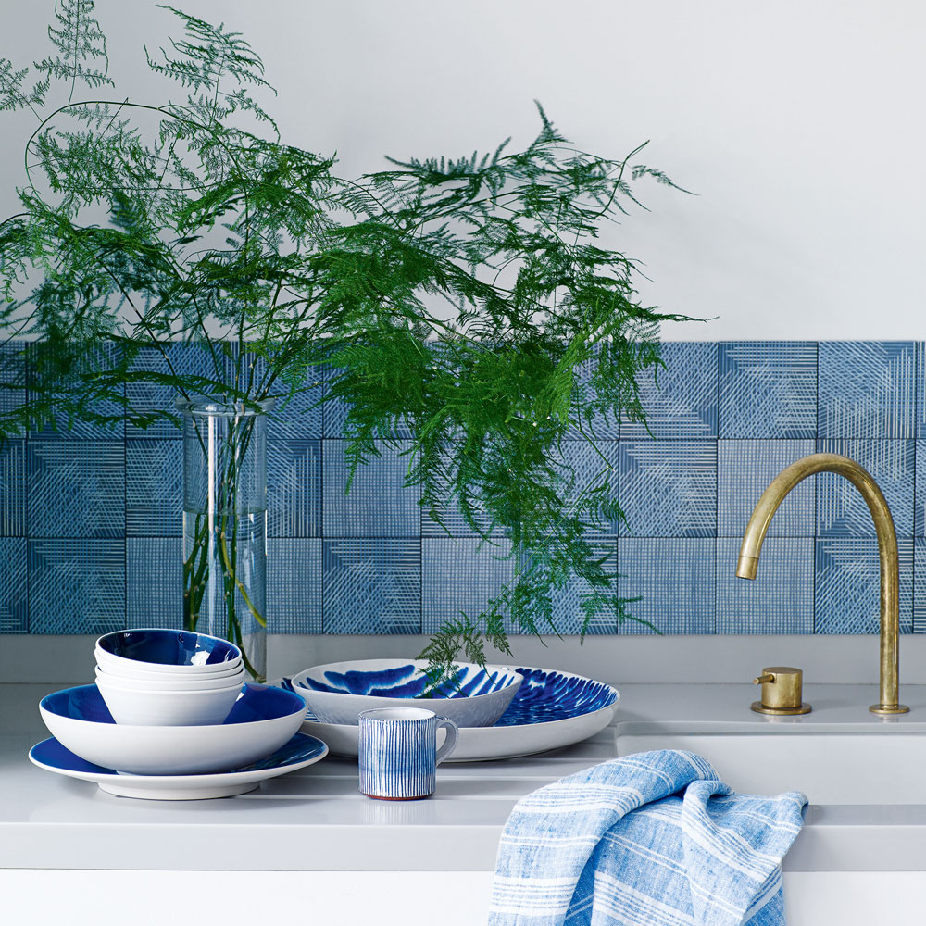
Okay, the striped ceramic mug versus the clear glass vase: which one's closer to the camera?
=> The striped ceramic mug.
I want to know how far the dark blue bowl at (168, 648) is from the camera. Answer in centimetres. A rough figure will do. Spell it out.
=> One hundred sixty-six centimetres.
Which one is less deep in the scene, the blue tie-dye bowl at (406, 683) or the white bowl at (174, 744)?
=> The white bowl.
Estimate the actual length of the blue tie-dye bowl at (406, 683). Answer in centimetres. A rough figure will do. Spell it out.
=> Twenty-five centimetres.
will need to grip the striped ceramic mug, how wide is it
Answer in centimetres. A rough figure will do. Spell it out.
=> Ten centimetres.
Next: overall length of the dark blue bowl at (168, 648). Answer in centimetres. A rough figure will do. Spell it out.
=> Fifteen centimetres.
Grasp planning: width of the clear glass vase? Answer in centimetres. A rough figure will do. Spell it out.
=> Nine centimetres.
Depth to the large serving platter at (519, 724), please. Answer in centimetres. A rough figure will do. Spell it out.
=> One hundred seventy-four centimetres.
